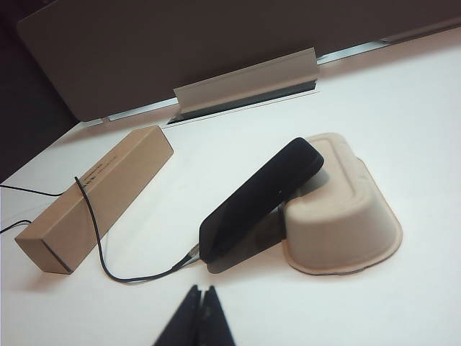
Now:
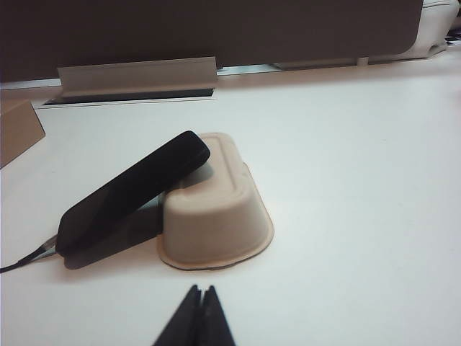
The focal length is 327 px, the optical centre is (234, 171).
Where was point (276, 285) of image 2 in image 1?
[412, 291]
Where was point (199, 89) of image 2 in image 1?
[302, 83]
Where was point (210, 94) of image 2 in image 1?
[313, 87]
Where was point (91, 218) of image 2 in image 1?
[223, 229]
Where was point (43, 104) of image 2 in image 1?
[167, 123]
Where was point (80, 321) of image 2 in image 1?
[228, 320]
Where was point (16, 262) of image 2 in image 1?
[170, 268]
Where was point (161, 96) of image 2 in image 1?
[265, 97]
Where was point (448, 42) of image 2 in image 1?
out of view
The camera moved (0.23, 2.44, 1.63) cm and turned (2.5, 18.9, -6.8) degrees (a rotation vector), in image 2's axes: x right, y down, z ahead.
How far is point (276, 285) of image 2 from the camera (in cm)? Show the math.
In image 1: (412, 291)
Lens distortion: small
With the camera's turn undone = (412, 291) rotated by (-2.5, -18.9, 6.8) degrees = (277, 307)
Parallax in y = 307 − 285 = 22 px
Pixels from centre = 307 − 171 = 136 px
Depth = (focal length × move down − pixels from centre × move ahead) / parallax = (327 × 2.44 − 136 × 1.63) / 22 = (797.88 − 221.68) / 22 = 576.2 / 22 = 26.2 cm
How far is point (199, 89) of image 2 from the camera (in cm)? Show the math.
In image 1: (302, 83)
Lens distortion: small
With the camera's turn undone = (302, 83) rotated by (-2.5, -18.9, 6.8) degrees = (202, 102)
Parallax in y = 102 − 89 = 13 px
Pixels from centre = 102 − 171 = -69 px
Depth = (focal length × move down − pixels from centre × move ahead) / parallax = (327 × 2.44 − (-69) × 1.63) / 13 = (797.88 − (-112.47)) / 13 = 910.35 / 13 = 70.0 cm
